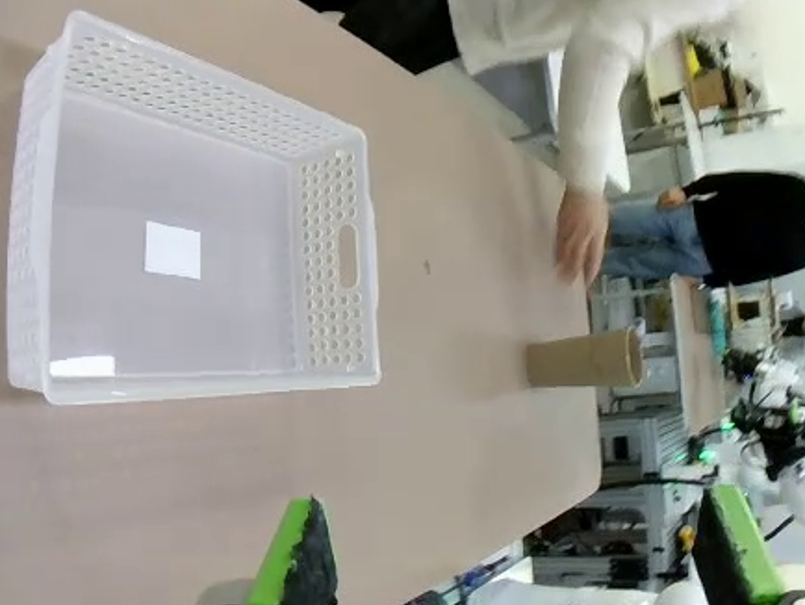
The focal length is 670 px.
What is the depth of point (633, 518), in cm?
270.8
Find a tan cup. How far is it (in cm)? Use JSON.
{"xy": [605, 359], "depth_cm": 93.4}
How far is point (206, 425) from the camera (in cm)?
44.3
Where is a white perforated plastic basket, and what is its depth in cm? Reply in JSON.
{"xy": [193, 253], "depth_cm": 45.5}
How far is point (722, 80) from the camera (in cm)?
383.6
